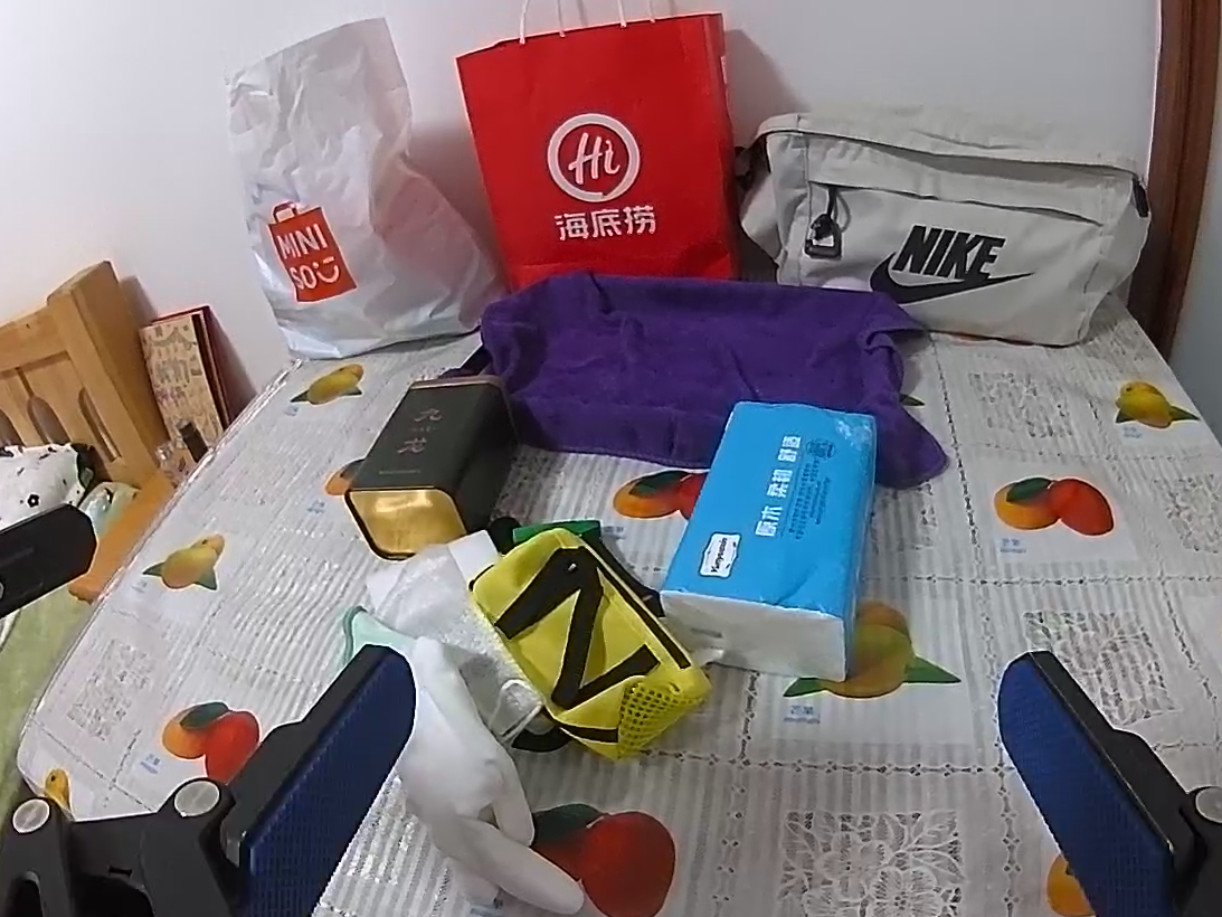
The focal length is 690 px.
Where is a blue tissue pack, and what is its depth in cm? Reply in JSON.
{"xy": [764, 575], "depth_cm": 31.7}
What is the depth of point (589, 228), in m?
0.622
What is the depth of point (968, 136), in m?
0.529
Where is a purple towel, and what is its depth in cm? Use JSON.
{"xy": [609, 364], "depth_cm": 58.1}
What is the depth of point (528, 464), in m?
0.490
